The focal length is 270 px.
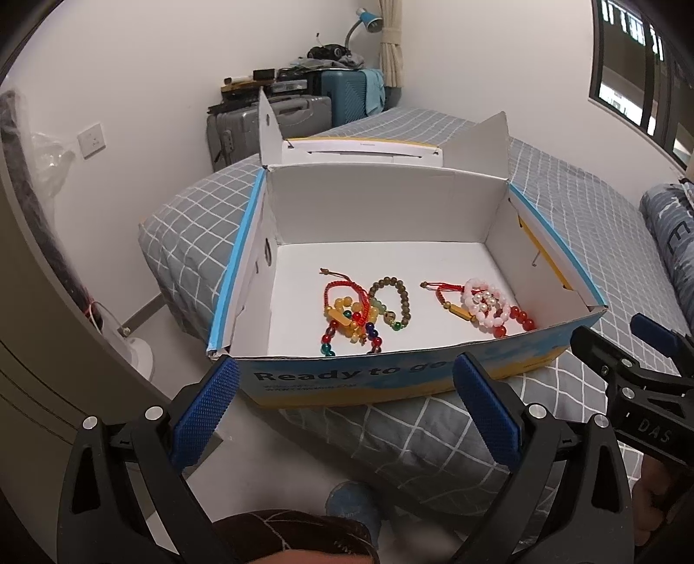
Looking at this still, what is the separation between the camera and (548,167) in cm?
79.8

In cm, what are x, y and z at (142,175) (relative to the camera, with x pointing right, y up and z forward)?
(-69.3, 37.7, 65.9)

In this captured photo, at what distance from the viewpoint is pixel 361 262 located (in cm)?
34.5

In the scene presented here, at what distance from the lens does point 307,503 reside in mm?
530

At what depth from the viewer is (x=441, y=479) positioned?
22.2 cm

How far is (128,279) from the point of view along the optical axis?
0.77m

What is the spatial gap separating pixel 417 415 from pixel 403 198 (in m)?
0.26

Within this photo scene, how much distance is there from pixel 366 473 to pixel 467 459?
534mm

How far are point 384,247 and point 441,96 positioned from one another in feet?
3.94

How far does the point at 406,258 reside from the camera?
0.35m

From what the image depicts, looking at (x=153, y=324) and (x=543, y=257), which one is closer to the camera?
(x=543, y=257)

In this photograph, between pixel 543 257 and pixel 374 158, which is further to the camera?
pixel 374 158

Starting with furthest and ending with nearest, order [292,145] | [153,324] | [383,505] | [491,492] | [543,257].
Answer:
1. [153,324]
2. [383,505]
3. [292,145]
4. [543,257]
5. [491,492]

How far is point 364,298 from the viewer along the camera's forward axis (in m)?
0.29

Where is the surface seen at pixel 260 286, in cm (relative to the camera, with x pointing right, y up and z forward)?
(-8.2, -0.1, 25.3)

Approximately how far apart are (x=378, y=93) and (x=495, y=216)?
1075mm

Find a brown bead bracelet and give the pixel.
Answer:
(392, 301)

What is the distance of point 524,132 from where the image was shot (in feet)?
2.93

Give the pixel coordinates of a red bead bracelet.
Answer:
[518,323]
